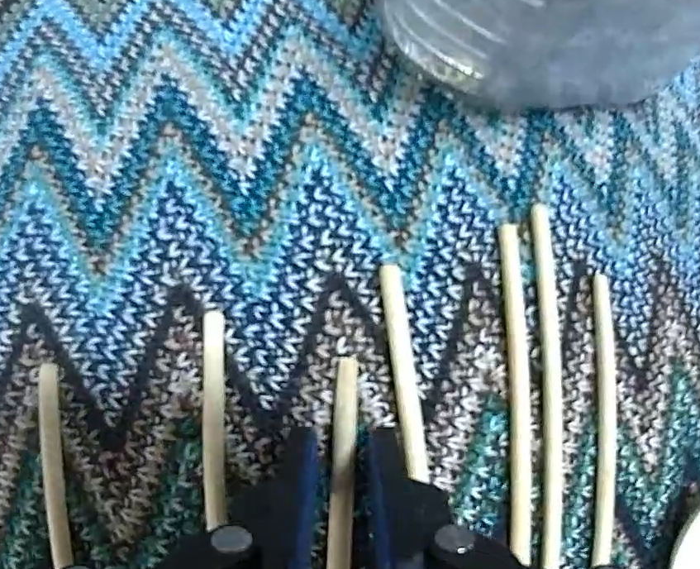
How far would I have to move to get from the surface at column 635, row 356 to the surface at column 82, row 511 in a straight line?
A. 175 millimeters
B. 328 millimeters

A

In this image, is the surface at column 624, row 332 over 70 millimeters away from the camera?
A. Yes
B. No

A

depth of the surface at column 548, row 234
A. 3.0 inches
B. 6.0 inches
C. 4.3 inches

B

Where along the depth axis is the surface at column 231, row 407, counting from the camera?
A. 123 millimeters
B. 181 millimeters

A

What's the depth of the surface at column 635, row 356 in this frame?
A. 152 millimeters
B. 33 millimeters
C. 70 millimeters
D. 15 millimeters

A

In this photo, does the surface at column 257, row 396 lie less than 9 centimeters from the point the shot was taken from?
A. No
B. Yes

A

